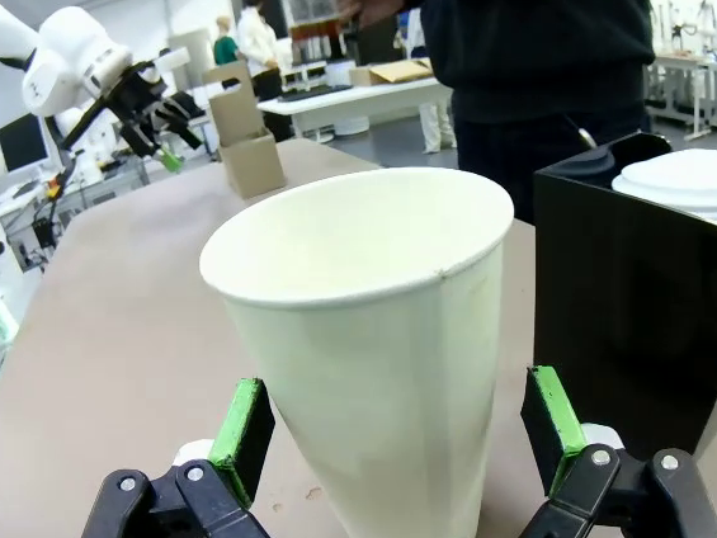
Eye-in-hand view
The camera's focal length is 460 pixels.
distance camera the spot at pixel (612, 376) approximately 196 mm
Tell me the distance from the viewpoint to the spot at pixel (173, 223). approximately 714 mm
How far is the spot at pixel (454, 344) from the spot at pixel (121, 343)? approximately 406 mm
Which is closer: the spot at pixel (216, 48), the spot at pixel (121, 343)? the spot at pixel (121, 343)
Any idea how far the spot at pixel (173, 223) is from the spot at pixel (612, 376)? approximately 681 mm
I need to know: is the spot at pixel (229, 159) over 500 mm from the camera? (Y/N) Y
How far is the spot at pixel (229, 159) from the spot at pixel (216, 48)? approximately 4615 mm
Quick one: depth of the spot at pixel (454, 344)? approximately 101 mm
